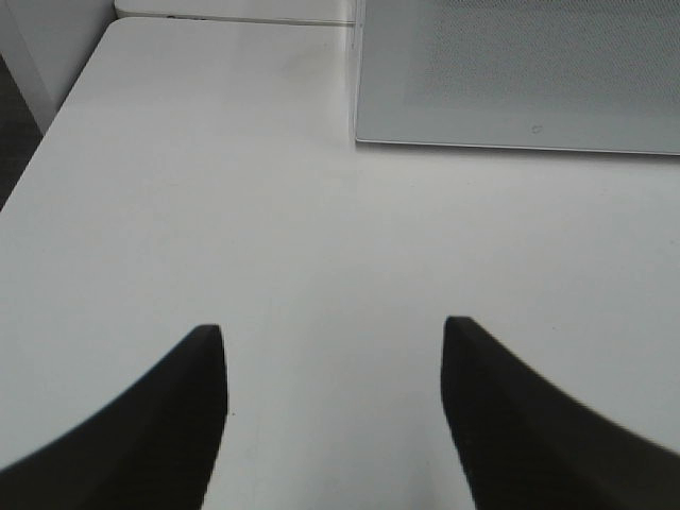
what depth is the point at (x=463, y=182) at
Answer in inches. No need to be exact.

20 in

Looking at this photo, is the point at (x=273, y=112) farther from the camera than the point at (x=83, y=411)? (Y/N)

Y

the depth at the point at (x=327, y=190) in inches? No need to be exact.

20 in

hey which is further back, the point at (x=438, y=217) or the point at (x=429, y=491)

the point at (x=438, y=217)

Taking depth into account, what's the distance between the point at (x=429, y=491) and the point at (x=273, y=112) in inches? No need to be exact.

16 in

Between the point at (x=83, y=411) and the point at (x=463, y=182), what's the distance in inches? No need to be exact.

15 in

